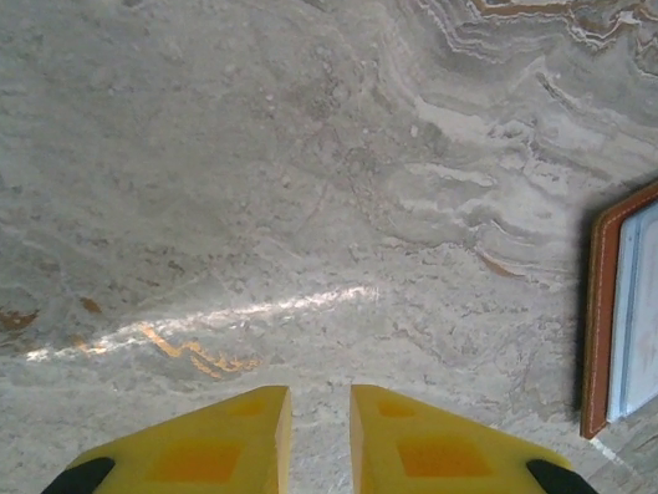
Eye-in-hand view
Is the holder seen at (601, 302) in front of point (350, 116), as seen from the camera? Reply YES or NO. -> NO
